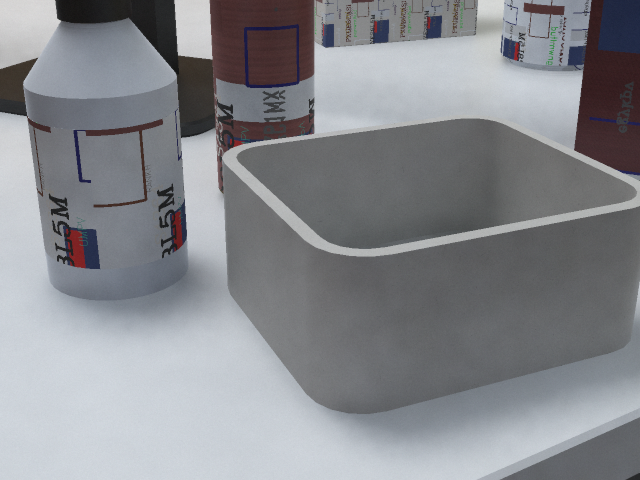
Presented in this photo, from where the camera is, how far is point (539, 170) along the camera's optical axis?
41.1 cm

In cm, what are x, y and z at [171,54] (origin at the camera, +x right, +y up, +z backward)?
(-11.2, 14.0, -70.6)

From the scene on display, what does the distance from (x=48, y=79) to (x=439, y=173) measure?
0.18 metres

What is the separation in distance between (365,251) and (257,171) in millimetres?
116

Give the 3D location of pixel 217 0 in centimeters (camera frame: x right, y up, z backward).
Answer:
(-5.0, 11.8, -46.0)

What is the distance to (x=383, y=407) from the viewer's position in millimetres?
324

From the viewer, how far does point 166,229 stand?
402 millimetres

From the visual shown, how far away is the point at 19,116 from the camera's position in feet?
2.14

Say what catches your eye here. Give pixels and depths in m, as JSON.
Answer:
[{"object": "bottle", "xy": [107, 156], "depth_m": 0.375}]

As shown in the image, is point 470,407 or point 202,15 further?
point 202,15

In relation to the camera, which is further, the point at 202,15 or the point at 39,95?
the point at 202,15

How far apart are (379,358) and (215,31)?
0.22 m

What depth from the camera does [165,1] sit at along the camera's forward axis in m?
0.69

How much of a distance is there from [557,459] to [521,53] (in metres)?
0.52

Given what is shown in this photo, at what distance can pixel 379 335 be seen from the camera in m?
0.31

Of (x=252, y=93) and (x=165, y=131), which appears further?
(x=252, y=93)

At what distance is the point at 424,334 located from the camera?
12.56 inches

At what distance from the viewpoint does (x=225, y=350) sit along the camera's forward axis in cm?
36.3
